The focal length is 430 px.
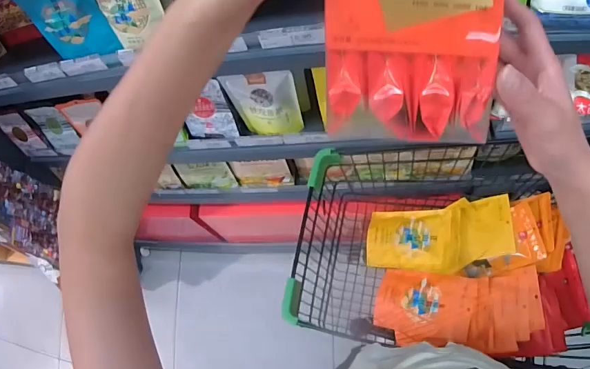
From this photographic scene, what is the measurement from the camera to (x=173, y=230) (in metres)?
1.623

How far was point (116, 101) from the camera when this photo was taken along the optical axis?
0.238 meters

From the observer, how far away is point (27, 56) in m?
0.754

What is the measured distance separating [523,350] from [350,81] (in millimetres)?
787

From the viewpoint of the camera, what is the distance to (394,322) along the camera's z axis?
0.892m

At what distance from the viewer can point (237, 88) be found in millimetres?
776

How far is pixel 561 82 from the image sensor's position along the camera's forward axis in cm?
23.6

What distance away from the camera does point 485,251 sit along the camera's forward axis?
868 millimetres

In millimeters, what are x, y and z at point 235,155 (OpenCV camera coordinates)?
(-133, -63, 944)

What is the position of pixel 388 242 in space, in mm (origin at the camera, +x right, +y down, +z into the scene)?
(212, 137, 961)

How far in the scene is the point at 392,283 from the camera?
923 millimetres

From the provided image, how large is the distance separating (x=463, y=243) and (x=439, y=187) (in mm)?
142

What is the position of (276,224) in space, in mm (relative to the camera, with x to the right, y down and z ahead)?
(-54, 114, 1202)

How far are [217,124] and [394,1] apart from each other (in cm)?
68.6

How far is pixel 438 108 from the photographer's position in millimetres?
246
